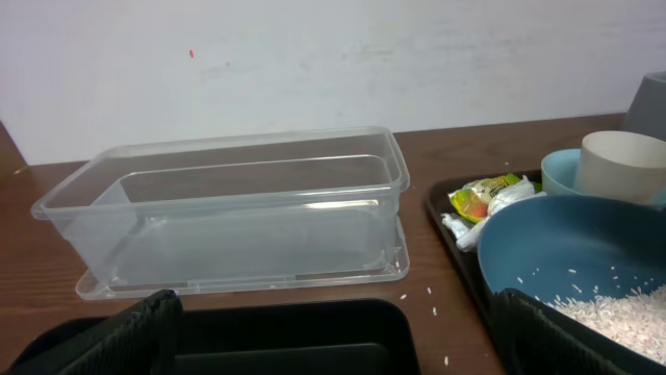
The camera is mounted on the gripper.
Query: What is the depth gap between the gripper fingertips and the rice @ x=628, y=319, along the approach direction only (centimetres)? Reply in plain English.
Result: Depth-wise, along the approach, the rice @ x=628, y=319 lies in front of the fingers by 11.5 cm.
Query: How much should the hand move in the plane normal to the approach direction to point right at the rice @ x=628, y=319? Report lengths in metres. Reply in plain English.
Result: In the gripper's frame, pointing the fingers straight at the rice @ x=628, y=319 calls for a shift of 0.223 m to the right and 0.129 m down.
